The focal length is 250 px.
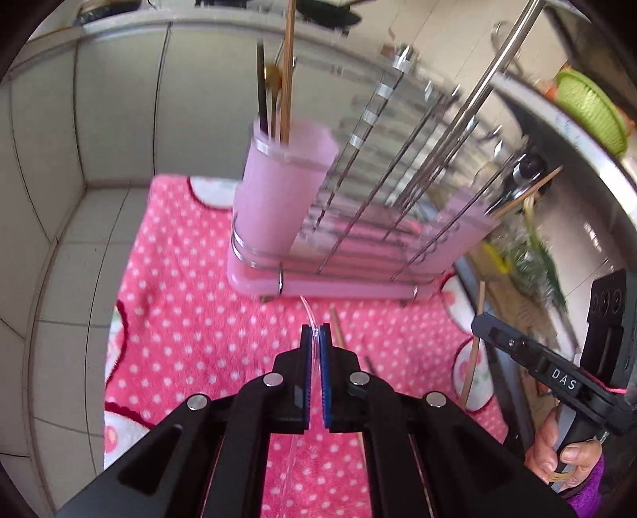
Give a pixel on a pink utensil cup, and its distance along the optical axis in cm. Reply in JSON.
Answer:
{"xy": [279, 195], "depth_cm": 16.4}

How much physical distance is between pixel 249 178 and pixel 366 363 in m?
0.216

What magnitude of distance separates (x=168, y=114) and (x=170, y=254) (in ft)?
2.508

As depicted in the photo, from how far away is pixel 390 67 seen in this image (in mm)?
653

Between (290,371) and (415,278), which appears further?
(415,278)

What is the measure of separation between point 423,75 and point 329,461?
4.462ft

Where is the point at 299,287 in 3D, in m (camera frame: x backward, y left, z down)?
(-0.242, 0.017, 0.018)

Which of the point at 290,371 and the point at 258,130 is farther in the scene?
the point at 258,130

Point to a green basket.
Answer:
(589,104)

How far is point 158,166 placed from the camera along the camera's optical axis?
79.0 centimetres

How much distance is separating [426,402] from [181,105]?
3.195 feet

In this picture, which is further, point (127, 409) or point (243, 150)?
point (243, 150)

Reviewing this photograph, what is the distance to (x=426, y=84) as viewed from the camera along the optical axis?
28.46 inches

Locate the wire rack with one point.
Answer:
(378, 207)

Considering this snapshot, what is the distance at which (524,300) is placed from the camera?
0.435 metres

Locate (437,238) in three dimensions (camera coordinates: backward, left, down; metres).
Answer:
(-0.236, -0.127, -0.033)

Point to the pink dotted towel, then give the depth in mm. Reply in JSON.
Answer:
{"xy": [191, 319], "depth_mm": 210}

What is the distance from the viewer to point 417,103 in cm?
80.5

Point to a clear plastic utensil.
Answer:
(309, 309)

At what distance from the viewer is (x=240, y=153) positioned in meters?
0.871

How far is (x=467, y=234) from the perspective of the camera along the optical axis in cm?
23.1

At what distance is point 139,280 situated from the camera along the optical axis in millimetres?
199
